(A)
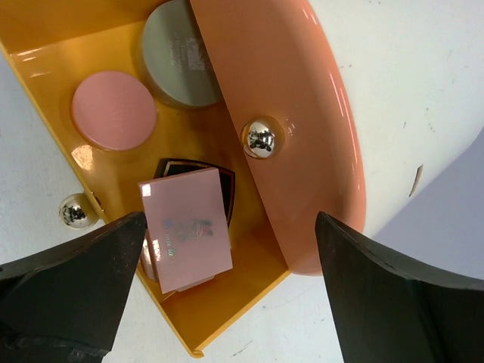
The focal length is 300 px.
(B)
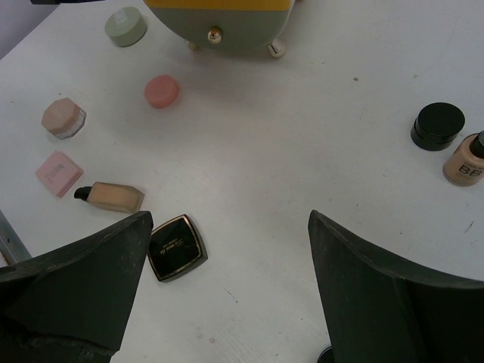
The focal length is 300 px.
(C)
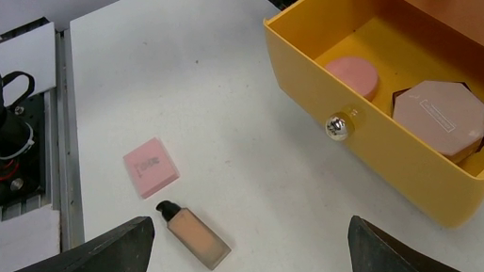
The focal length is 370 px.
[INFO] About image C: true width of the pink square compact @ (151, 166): 58 millimetres
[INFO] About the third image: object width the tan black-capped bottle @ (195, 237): 31 millimetres
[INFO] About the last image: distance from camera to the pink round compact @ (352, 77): 342 millimetres
